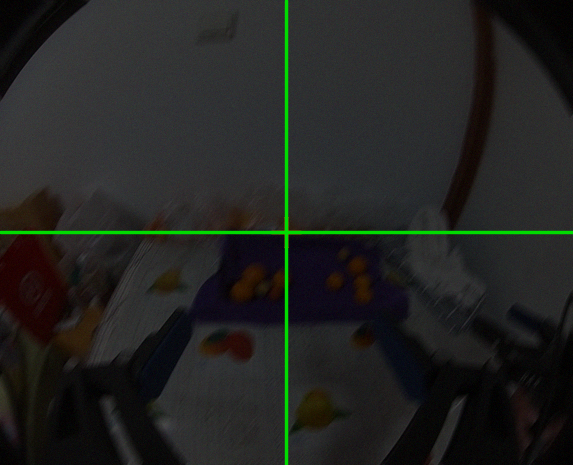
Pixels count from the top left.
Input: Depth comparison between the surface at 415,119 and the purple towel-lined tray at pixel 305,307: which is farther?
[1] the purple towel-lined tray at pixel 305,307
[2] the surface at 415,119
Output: 2
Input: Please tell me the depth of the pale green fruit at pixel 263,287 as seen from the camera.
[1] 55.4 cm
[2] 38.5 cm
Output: 2
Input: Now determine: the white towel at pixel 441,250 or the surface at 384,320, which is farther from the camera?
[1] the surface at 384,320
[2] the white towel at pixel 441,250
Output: 2
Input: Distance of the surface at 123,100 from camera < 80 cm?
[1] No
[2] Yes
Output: 2
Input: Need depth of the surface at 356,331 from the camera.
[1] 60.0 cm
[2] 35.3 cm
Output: 2
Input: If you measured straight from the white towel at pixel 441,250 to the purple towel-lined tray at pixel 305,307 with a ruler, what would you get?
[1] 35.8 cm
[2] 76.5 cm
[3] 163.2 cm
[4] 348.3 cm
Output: 1
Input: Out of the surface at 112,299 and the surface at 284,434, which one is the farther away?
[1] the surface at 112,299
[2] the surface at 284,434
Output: 1
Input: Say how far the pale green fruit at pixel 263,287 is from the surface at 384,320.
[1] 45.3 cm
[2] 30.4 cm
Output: 2
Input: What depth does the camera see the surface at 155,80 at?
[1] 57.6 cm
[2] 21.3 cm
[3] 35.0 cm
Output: 3
